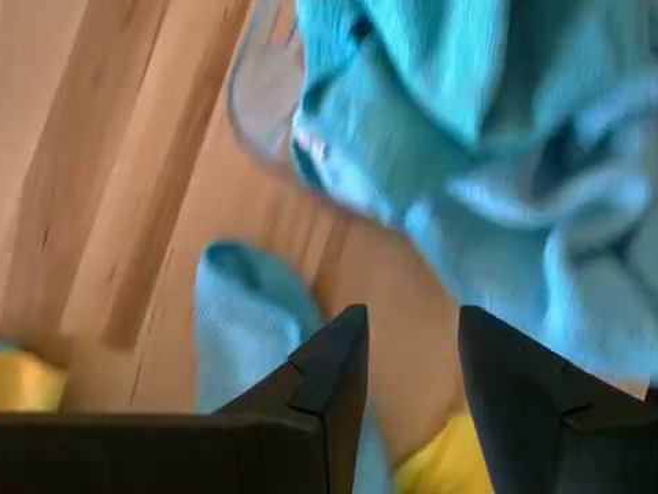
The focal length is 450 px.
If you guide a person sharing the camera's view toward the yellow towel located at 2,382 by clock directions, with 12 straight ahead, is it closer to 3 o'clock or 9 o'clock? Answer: 9 o'clock
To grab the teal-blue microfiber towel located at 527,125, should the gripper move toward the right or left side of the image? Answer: right
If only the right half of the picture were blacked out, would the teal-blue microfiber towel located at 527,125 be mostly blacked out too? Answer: yes
